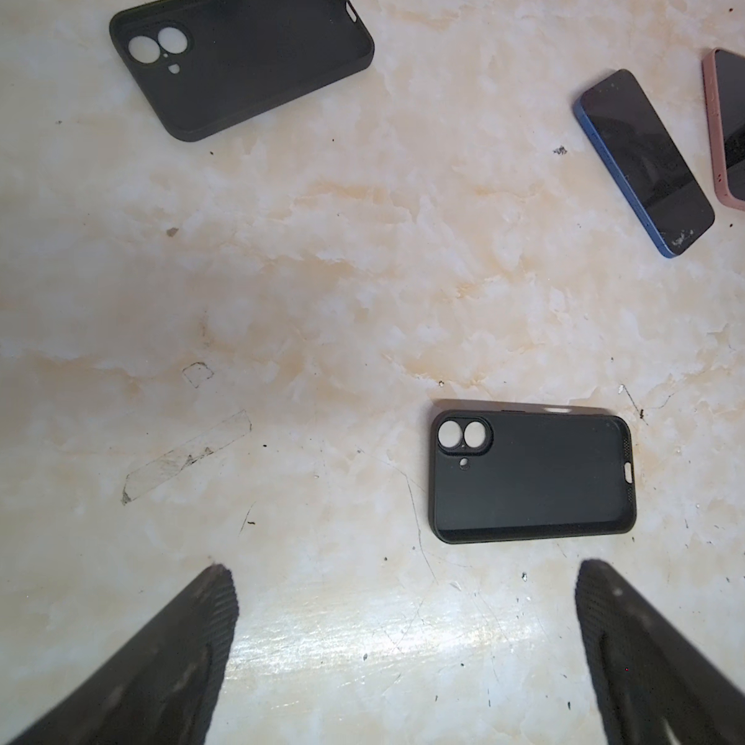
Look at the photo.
Question: Of right or left, which half of the picture contains the black phone case at 542,482?
Answer: Right.

Question: If the gripper moves right in the camera's view, relative to the pink-cased phone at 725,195 is it heading toward it or away from it?
Answer: Toward it.

Question: If someone said the camera shows the pink-cased phone on the gripper's right, would you agree or disagree?
Answer: Agree.

